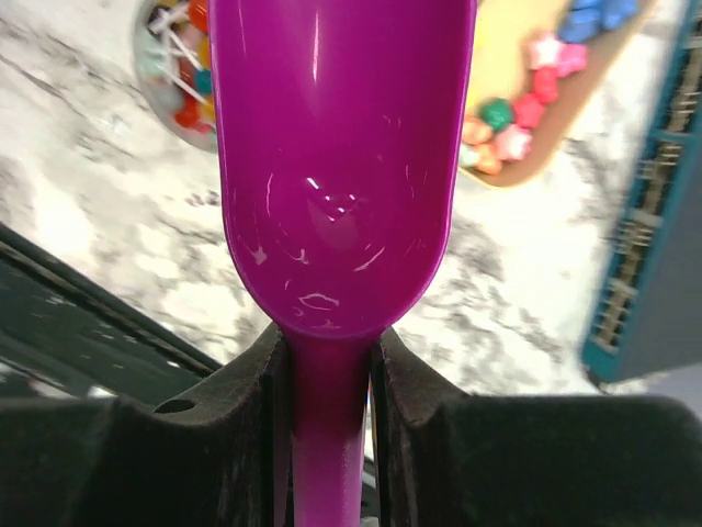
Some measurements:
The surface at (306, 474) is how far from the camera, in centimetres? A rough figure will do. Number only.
14
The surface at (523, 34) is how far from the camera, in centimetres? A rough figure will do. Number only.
28
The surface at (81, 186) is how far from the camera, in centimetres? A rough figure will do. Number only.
25
